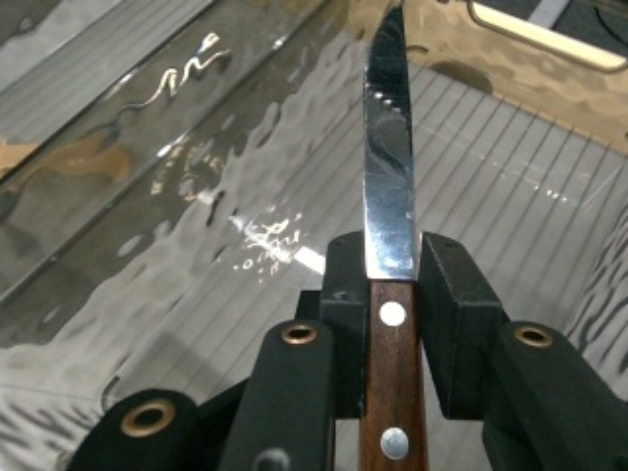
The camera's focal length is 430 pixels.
point (x=97, y=26) ↔ the knife seen at (x=389, y=197) distance (mm)	288
distance from camera to point (x=481, y=236) (mm)	199
camera-to-knife seen at (x=389, y=197) distance (mm)	97
point (x=161, y=277) z distance from camera (mm)	179
point (x=59, y=218) → point (x=30, y=36) length (mm)	180
point (x=499, y=73) vs point (x=97, y=26) nearer	point (x=499, y=73)
